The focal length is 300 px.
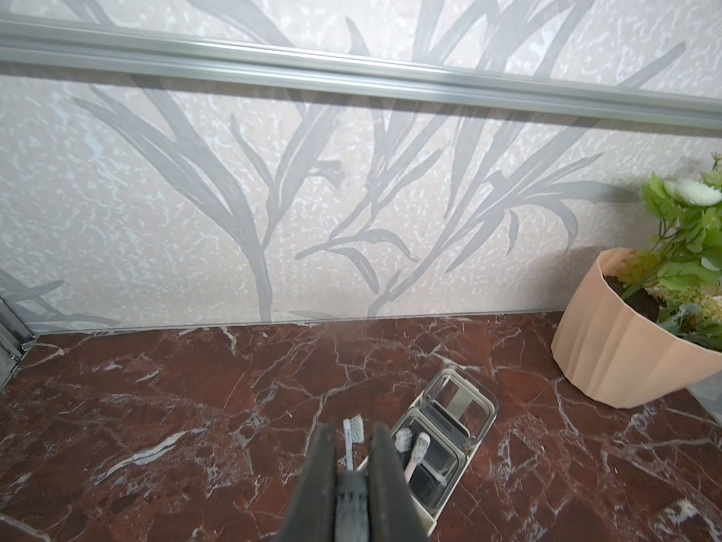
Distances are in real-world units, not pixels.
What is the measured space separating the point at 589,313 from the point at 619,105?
0.28m

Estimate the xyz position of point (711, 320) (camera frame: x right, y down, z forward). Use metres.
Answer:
(0.472, 0.062, 0.420)

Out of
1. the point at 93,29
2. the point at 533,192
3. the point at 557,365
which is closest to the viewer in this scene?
the point at 93,29

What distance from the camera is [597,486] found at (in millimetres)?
431

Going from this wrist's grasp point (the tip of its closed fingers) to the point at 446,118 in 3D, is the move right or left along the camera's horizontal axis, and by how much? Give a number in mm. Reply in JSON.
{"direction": "right", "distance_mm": 116}

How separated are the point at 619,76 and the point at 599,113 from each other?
0.07 metres

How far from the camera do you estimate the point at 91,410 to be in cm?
40.8

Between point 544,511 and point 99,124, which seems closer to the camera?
point 99,124

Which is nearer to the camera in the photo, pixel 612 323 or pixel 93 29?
pixel 93 29

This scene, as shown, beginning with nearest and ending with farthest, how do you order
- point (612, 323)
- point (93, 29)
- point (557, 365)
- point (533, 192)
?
1. point (93, 29)
2. point (612, 323)
3. point (533, 192)
4. point (557, 365)

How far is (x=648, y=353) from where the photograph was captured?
0.42 meters

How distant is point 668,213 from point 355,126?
0.46 metres

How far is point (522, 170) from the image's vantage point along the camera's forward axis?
47.2 cm

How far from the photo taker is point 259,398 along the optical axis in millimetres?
452

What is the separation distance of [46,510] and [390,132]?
0.58 m

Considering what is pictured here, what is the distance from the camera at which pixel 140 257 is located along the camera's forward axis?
0.45 m

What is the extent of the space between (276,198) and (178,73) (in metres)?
0.17

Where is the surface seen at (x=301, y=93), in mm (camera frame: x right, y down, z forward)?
(-70, -194, 353)

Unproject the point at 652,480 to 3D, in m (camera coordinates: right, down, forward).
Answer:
(0.417, 0.281, 0.446)

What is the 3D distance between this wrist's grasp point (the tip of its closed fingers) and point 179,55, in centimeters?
35.7

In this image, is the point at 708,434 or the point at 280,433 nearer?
the point at 280,433

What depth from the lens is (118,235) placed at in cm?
41.7

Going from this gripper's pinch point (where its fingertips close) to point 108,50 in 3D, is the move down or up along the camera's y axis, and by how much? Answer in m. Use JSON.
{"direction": "up", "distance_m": 0.237}

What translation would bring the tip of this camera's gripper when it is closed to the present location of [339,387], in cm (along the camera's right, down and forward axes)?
(-3.2, 12.2, 38.5)

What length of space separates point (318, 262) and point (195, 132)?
9.66 inches

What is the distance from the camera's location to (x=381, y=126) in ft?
1.29

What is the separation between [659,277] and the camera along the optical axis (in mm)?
461
